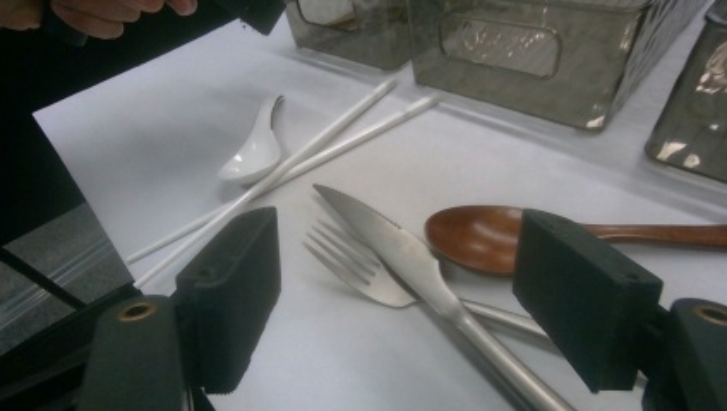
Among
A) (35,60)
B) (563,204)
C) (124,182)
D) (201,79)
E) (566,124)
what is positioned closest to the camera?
(563,204)

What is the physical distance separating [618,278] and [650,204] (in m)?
0.17

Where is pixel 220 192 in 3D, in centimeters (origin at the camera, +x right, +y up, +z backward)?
(-10.2, 0.9, -26.5)

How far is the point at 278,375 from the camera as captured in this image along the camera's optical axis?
168mm

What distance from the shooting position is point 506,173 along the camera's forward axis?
0.23 meters

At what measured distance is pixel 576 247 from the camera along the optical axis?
7.8 cm

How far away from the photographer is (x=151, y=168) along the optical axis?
0.992 feet

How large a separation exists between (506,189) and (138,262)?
0.759ft

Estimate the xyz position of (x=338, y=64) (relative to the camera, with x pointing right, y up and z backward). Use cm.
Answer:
(-2.4, 13.9, -36.7)

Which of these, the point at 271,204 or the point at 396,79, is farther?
the point at 396,79

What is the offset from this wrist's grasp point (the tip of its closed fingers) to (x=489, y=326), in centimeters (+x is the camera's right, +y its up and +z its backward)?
(4.7, -4.7, -5.3)

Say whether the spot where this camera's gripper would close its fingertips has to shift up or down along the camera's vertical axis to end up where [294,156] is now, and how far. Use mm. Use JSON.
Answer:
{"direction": "up", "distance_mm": 42}

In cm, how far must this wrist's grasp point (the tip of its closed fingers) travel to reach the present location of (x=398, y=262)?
8.0

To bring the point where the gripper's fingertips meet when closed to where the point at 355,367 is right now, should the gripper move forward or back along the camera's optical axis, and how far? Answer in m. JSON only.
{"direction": "forward", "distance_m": 0.052}

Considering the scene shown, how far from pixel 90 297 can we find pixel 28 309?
19.2cm

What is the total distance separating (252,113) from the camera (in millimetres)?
332

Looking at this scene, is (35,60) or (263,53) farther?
(35,60)

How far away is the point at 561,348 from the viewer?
8.2 centimetres

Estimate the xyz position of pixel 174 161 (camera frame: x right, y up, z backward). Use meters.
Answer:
(-0.154, 0.036, -0.303)

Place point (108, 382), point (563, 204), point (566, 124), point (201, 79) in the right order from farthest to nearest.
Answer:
point (201, 79) → point (566, 124) → point (563, 204) → point (108, 382)

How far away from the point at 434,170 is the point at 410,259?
76mm

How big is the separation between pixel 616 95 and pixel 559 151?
4.4cm

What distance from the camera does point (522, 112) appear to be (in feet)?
0.85

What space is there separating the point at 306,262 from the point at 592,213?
6.17 inches

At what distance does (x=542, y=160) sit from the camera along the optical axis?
0.23 metres

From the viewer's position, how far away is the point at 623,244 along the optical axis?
0.18 m

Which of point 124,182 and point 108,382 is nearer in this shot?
point 108,382
